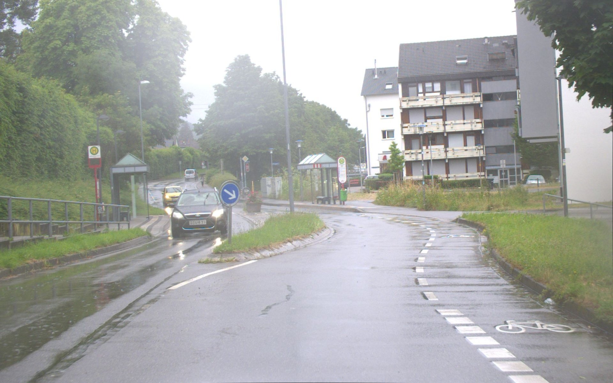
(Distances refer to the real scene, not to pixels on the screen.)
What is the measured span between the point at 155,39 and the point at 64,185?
35.4 metres

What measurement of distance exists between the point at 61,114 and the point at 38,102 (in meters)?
3.26

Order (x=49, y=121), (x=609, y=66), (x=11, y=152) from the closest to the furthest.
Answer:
(x=609, y=66)
(x=11, y=152)
(x=49, y=121)

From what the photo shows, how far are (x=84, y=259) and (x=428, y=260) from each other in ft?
28.2

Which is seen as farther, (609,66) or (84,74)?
(84,74)

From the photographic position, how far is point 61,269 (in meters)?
22.8

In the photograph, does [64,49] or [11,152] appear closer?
[11,152]

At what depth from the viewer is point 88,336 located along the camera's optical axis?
11515mm

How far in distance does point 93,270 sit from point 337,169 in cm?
4503

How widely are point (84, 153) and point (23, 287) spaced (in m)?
30.4

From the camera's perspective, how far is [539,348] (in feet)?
33.5

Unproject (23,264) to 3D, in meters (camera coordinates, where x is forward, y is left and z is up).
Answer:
(20.86, 5.36, -1.45)

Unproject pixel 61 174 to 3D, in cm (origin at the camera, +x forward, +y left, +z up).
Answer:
(4601, 1021, 55)

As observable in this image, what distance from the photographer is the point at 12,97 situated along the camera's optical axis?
37141 mm

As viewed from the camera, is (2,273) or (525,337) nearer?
(525,337)

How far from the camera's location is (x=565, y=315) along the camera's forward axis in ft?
41.9

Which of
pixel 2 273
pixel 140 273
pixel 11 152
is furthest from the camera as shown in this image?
pixel 11 152

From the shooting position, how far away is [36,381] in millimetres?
8832

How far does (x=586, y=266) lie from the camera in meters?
15.9

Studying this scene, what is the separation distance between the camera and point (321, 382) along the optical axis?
8638 mm

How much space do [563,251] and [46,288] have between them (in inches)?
412

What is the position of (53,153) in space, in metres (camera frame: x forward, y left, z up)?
(44.54, 10.23, 1.40)

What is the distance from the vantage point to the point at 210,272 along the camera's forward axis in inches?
745
